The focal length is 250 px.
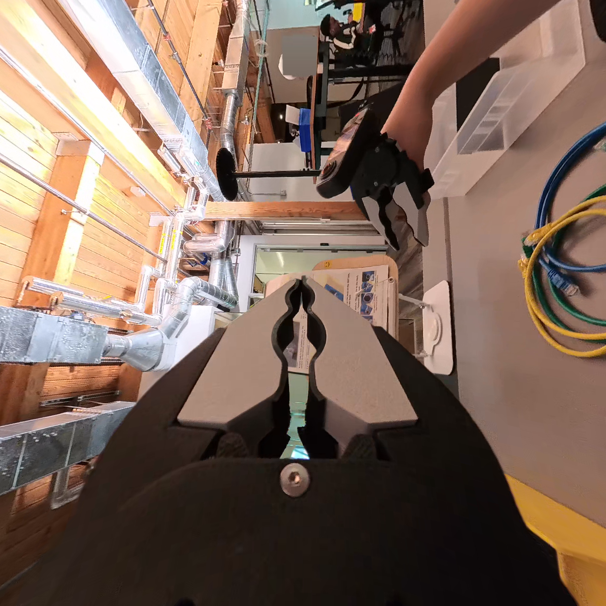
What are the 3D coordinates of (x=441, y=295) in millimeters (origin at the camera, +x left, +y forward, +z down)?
(-347, 640, -19)

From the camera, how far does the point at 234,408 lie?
6.8 centimetres

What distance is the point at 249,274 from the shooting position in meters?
4.554

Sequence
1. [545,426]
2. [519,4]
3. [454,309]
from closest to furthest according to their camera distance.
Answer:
[519,4], [545,426], [454,309]

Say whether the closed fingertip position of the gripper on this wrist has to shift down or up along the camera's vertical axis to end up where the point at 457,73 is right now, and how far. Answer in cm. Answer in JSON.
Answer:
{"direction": "up", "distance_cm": 23.6}

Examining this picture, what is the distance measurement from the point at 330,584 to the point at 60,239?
2903 millimetres

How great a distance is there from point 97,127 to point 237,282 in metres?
2.698

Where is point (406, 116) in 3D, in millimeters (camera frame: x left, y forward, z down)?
(-123, 303, -222)

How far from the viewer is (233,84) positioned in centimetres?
418.3

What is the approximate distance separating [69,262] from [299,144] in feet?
7.425

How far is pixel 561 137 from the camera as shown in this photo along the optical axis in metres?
0.324

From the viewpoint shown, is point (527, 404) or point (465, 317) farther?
point (465, 317)

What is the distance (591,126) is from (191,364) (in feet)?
1.539

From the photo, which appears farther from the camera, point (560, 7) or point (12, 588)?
point (12, 588)

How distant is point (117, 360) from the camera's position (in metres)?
2.913

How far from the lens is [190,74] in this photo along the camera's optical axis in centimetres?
405.5

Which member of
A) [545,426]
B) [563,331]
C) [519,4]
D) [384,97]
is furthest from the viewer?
[384,97]

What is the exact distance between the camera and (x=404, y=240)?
11.379ft

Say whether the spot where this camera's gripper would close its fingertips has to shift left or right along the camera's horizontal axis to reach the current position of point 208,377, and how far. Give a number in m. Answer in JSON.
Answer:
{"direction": "left", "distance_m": 0.028}

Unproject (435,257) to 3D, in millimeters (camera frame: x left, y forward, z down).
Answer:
(-361, 694, -125)

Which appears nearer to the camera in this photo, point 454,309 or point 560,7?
point 560,7

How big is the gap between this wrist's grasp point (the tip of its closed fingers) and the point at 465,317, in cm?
51.0

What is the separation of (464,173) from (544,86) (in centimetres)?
15.9

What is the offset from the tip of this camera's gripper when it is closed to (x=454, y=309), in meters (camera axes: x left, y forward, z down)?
(-0.347, 0.430, 0.030)

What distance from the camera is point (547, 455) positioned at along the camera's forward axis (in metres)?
0.320

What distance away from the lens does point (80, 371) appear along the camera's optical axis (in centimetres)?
255.6

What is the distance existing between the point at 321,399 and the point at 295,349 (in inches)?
24.83
